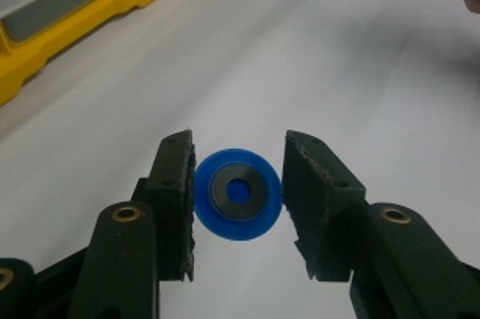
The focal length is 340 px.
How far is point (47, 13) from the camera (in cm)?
25.1
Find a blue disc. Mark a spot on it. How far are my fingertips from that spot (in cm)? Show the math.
Where the fingertips would meet: at (238, 160), depth ≈ 11.4 cm
Blue disc: at (238, 183), depth ≈ 9.2 cm
Forward = object depth − fingertip depth = 9.2 − 11.4 = -2.2 cm
Right of the fingertips ≈ -0.2 cm
Down from the fingertips ≈ 0.5 cm
Straight-line distance = √(forward² + right² + down²) = √((-2.2)² + (-0.2)² + 0.5²) = 2.3 cm
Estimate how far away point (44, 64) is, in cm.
26.9
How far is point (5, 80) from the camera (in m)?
0.233
